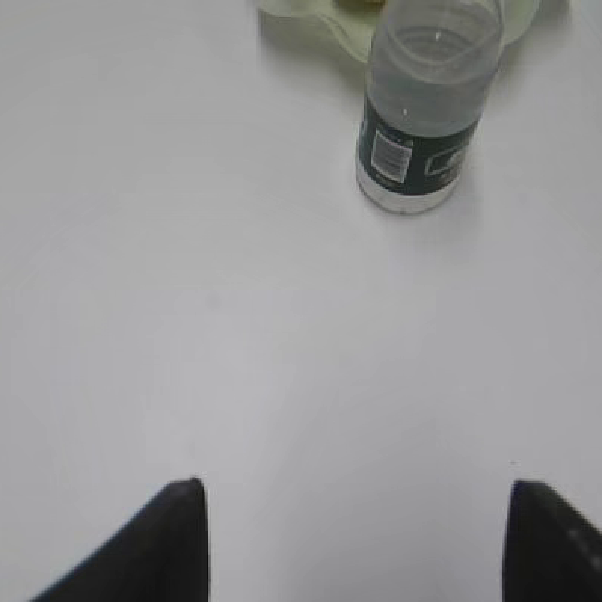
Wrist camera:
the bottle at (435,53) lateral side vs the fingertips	right
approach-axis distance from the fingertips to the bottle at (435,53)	23.4 cm
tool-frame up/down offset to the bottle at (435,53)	up by 7.4 cm
